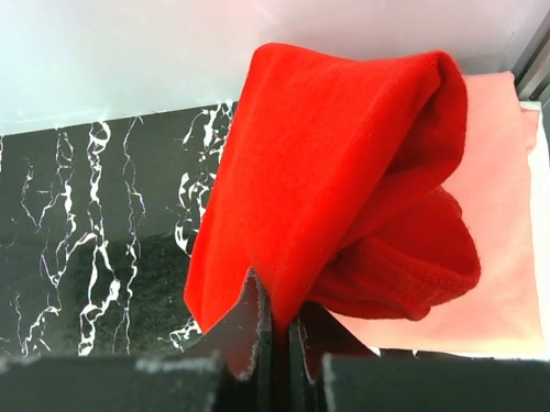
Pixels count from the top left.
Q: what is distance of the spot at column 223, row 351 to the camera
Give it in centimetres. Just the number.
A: 7.8
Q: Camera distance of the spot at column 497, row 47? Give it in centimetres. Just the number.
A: 34.8
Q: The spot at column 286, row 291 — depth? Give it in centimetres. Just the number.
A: 10.4
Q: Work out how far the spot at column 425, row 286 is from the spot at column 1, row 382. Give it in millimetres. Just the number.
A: 131
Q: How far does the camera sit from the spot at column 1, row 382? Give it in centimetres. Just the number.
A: 3.2
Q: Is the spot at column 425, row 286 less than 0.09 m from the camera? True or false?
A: False
